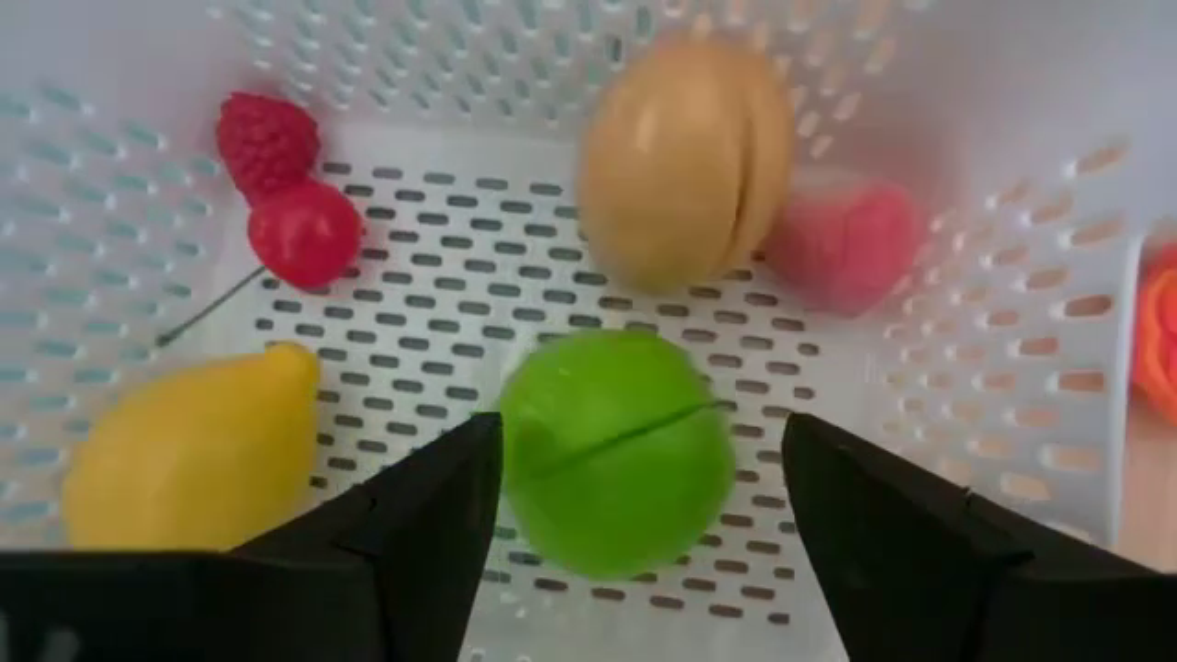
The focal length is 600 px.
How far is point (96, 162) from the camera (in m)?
0.126
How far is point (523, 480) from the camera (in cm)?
11.2
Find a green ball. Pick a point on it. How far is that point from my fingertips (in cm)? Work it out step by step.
Where the fingertips would meet: at (649, 441), depth ≈ 11.0 cm
Green ball: at (613, 451), depth ≈ 10.7 cm
Forward = object depth − fingertip depth = 10.7 − 11.0 = -0.3 cm
Right of the fingertips ≈ -0.7 cm
Down from the fingertips ≈ 0.1 cm
Distance = √(forward² + right² + down²) = √((-0.3)² + (-0.7)² + 0.1²) = 0.8 cm
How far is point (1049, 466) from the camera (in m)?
0.090
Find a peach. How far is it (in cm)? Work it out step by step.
Pixel: (685, 160)
Edge pixels: (580, 162), (791, 162)
Apparent span = 791 − 580 = 211 px
Actual span ≈ 4.3 cm
Depth = focal length × actual span ÷ apparent span = 600 × 4.3 ÷ 211 = 12.2 cm
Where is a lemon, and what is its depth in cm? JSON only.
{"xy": [194, 453], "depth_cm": 12.0}
